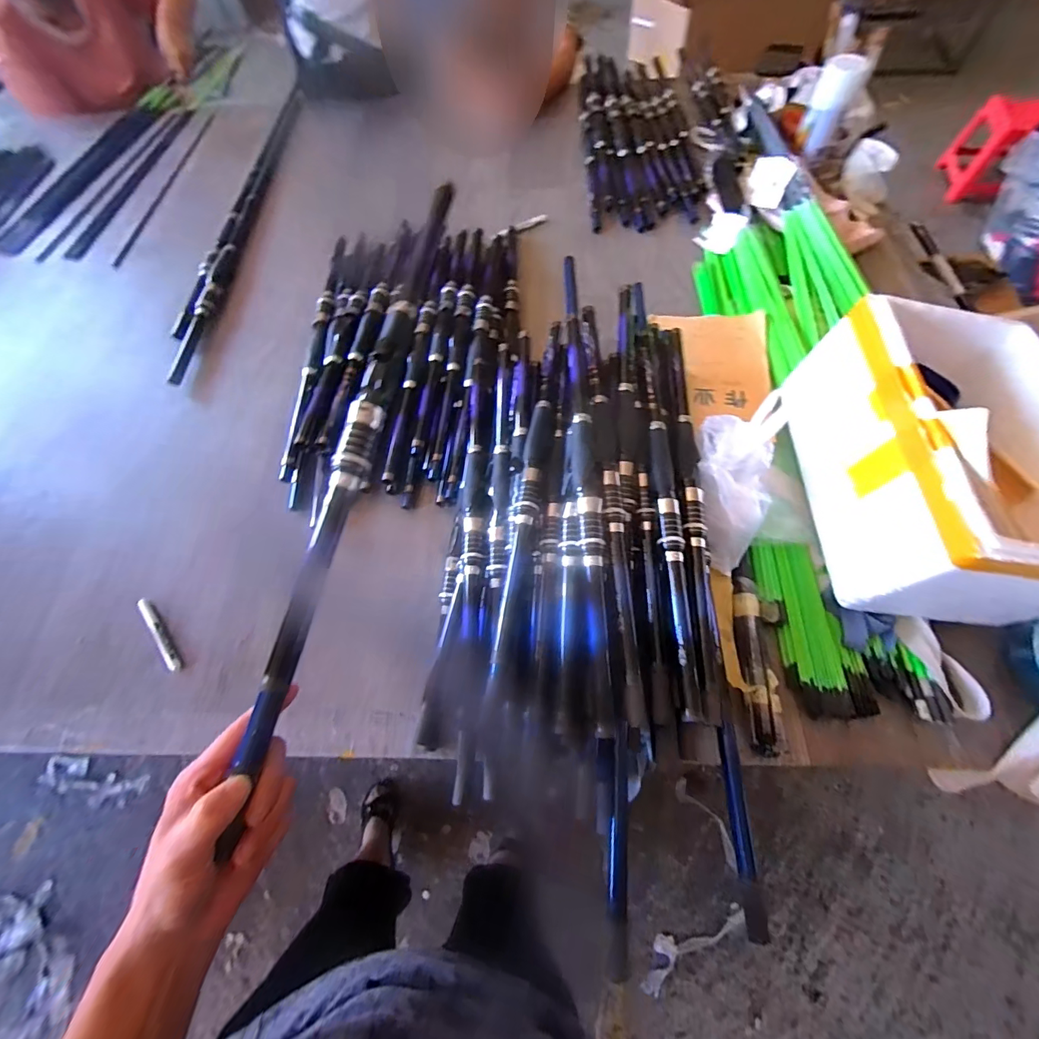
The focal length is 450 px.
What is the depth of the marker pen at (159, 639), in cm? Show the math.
Opposite edges: (143, 598), (179, 672)
True size across the line of sight ≈ 11.0 cm
Size in the image = √((179 - 143)² + (672 - 598)²) = 82 px
Distance from the camera = focal length · true size / size in the image = 450 · 11.0 / 82 = 60.4 cm
